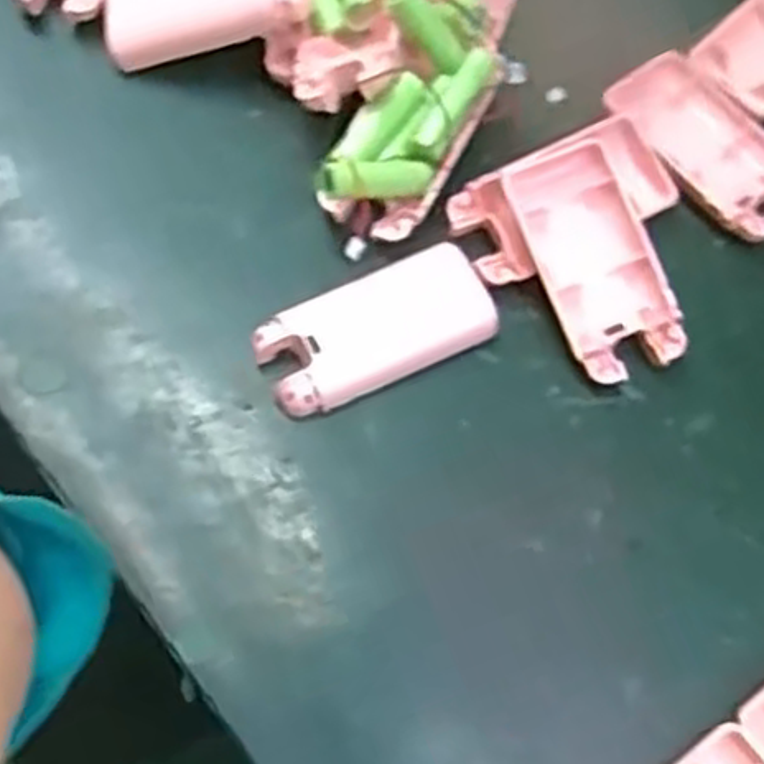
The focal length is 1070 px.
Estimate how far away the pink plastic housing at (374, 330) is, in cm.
43.0
